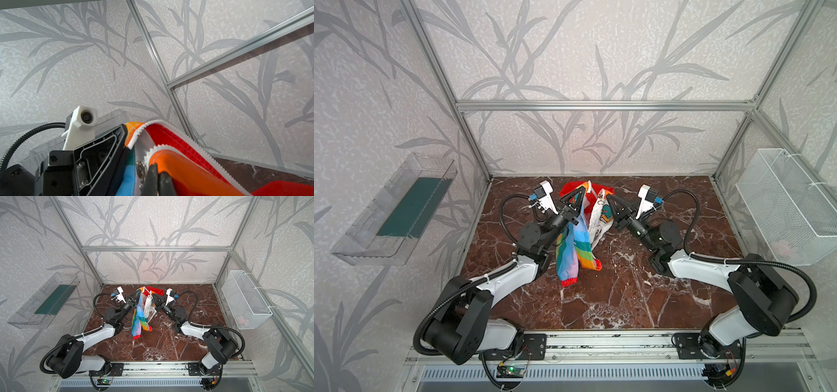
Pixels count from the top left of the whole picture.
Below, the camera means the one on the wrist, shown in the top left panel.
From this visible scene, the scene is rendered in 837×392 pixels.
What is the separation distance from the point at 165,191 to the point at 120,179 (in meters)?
0.110

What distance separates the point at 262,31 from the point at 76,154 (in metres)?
0.510

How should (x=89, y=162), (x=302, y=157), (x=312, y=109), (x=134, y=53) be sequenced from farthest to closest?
(x=134, y=53) → (x=302, y=157) → (x=312, y=109) → (x=89, y=162)

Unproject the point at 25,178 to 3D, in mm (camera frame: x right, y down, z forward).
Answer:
(-180, 103, 200)

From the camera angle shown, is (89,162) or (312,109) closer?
(89,162)

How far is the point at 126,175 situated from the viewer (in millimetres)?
161

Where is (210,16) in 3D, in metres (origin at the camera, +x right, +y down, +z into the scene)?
(0.189, -0.269, 0.490)

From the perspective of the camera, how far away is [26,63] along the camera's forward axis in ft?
1.853

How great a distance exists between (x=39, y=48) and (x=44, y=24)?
110 mm

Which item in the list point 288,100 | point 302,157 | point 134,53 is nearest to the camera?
point 288,100

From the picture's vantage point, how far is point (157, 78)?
817 mm

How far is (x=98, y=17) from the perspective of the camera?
0.717 m

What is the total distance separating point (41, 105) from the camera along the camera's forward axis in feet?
1.867

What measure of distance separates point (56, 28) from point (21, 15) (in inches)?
5.14

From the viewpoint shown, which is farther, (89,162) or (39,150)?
(39,150)

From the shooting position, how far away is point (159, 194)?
0.074m

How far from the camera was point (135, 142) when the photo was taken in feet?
0.470

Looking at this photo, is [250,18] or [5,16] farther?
[5,16]

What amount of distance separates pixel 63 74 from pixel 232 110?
2.360ft

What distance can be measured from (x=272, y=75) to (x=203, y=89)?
0.853 feet

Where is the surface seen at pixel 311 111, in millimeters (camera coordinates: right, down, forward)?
(407, 32, 382)

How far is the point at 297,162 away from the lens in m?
0.454

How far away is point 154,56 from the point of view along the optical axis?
80.6 cm
